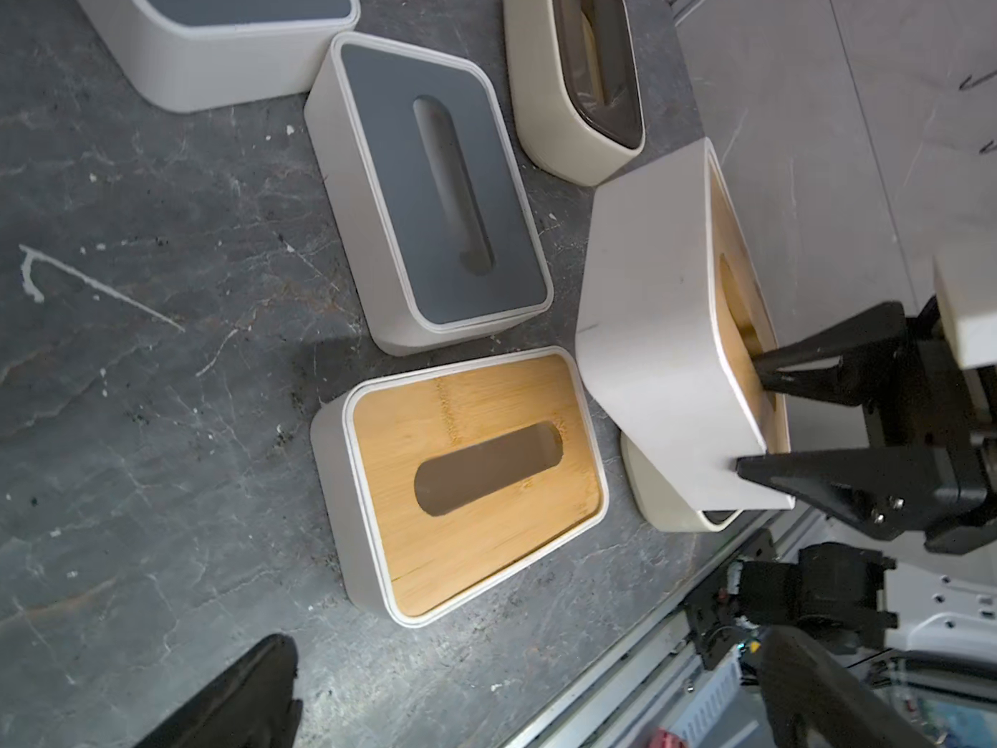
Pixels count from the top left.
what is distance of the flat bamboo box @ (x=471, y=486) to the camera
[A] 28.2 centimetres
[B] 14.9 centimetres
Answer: A
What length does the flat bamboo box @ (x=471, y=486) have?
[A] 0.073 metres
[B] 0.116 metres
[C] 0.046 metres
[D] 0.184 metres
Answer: D
